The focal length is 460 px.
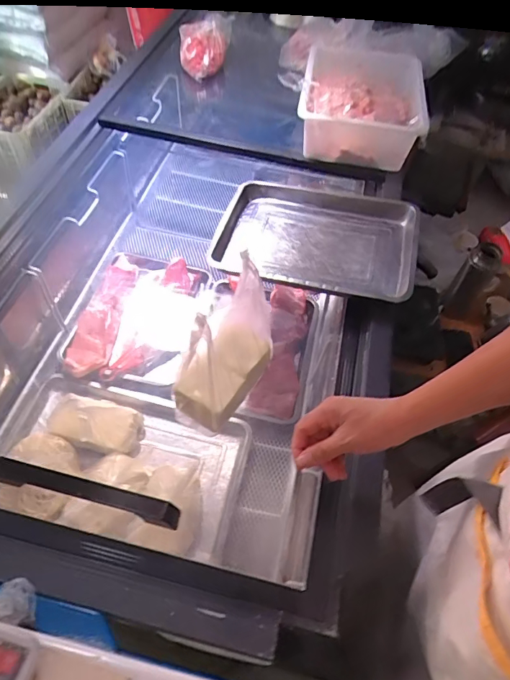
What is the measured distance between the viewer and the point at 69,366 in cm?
105.1

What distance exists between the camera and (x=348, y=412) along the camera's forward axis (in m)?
0.544

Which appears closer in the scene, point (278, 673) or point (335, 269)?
point (278, 673)

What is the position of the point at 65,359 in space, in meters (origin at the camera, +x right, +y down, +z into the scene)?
(-0.444, 0.045, 1.066)

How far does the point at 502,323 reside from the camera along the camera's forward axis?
3.990 ft

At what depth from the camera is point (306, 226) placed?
99.7cm

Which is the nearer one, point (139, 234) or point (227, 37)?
point (139, 234)

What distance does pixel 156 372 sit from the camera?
109.0cm

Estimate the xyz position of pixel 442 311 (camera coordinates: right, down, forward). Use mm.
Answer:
(544, -82, 1321)

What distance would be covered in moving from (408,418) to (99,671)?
1.376ft

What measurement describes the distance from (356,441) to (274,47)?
6.684ft

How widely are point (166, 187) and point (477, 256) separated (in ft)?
3.518

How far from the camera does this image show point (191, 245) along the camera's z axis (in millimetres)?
1487

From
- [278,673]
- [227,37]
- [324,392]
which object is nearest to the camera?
[278,673]

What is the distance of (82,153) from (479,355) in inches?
41.51

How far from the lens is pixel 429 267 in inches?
41.64

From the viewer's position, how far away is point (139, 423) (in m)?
1.026

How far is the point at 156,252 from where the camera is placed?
4.543 ft

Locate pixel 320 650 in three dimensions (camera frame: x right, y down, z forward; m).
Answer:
(0.077, 0.361, 0.530)

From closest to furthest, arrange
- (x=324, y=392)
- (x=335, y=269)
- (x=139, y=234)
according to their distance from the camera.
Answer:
(x=335, y=269) → (x=324, y=392) → (x=139, y=234)

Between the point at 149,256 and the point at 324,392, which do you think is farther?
the point at 149,256

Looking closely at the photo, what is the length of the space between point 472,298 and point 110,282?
1.015 metres

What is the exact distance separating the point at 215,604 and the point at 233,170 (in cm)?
140.9
